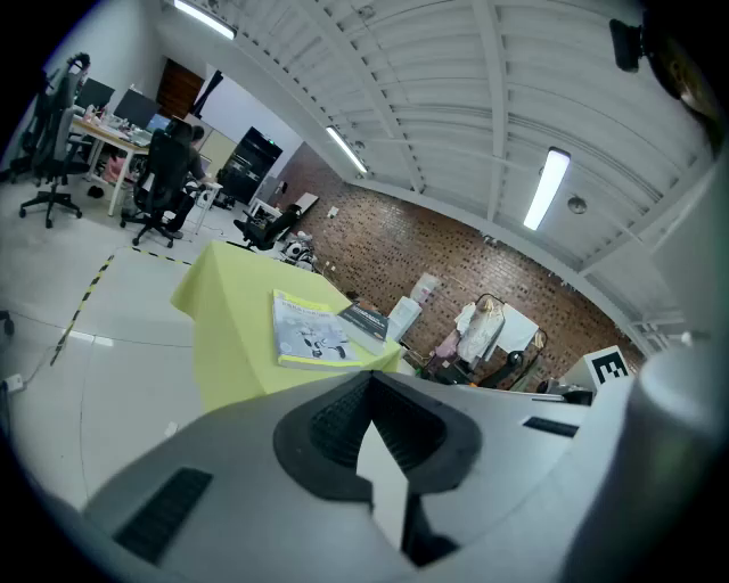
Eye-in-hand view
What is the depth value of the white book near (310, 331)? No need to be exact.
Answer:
I'd say 40 centimeters.
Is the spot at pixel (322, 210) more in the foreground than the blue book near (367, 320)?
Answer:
no
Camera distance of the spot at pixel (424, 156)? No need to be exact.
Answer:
I'd estimate 242 centimeters.
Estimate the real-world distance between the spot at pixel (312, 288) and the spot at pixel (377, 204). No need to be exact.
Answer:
362 centimeters
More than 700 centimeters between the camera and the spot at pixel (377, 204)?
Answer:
no
